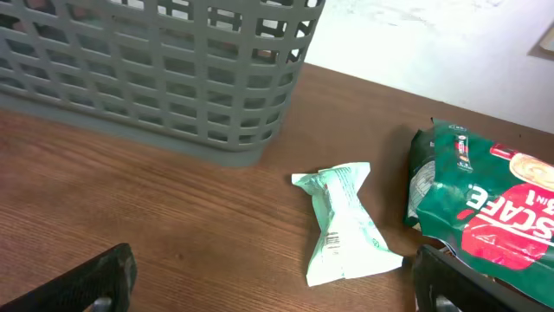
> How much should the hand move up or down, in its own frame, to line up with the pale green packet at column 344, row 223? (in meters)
It's 0.084 m down.
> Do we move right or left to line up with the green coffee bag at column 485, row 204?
Right, I think.
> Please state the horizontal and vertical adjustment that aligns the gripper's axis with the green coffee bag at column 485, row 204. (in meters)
It's 0.200 m right and 0.082 m down.
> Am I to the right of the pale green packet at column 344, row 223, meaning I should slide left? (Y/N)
N
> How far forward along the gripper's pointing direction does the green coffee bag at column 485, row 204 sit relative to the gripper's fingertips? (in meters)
0.152 m more.
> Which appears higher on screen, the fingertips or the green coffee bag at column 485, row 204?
In the image, the green coffee bag at column 485, row 204 appears higher than the fingertips.
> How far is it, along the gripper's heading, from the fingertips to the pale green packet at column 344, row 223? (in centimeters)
About 12.6 cm.
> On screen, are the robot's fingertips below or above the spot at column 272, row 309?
In the camera image, the robot's fingertips are above the spot at column 272, row 309.
